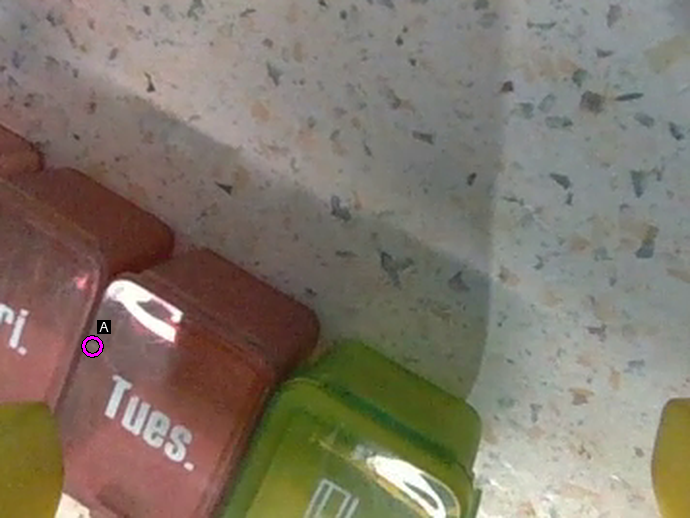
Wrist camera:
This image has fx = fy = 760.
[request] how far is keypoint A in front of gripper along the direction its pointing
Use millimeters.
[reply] 18 mm more.
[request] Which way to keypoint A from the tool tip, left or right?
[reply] Going by the photo, left.
